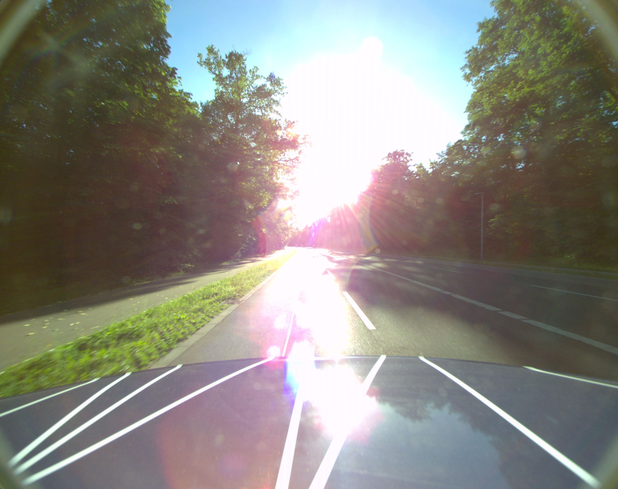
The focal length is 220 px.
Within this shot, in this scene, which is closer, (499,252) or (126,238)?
(126,238)

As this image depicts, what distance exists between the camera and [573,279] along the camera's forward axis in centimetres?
829

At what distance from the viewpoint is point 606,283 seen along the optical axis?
24.0 ft

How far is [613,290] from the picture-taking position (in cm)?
647

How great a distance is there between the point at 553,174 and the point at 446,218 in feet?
59.1

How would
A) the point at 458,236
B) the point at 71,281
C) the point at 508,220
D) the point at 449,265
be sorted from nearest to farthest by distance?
the point at 71,281
the point at 449,265
the point at 508,220
the point at 458,236

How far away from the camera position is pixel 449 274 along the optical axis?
10519 millimetres

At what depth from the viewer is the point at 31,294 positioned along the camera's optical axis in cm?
685

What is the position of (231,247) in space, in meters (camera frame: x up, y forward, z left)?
(-0.01, 20.24, 7.33)

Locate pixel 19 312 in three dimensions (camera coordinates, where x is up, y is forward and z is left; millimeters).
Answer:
(-1641, 5468, 7335)

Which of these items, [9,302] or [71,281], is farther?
[71,281]

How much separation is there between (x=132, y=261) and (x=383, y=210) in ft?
121

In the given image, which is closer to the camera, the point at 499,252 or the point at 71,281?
the point at 71,281

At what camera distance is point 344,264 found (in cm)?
1744

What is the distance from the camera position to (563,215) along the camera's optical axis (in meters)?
12.8

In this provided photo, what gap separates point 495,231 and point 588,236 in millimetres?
6936

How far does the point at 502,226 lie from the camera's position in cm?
1903

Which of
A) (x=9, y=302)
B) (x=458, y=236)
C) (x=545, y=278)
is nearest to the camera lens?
(x=9, y=302)

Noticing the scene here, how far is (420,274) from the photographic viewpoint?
418 inches

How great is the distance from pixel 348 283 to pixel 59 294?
9933mm

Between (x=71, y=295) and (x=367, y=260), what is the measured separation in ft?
60.9

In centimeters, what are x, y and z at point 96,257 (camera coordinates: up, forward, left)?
(-42, 866, 852)

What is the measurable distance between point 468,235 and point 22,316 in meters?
37.4
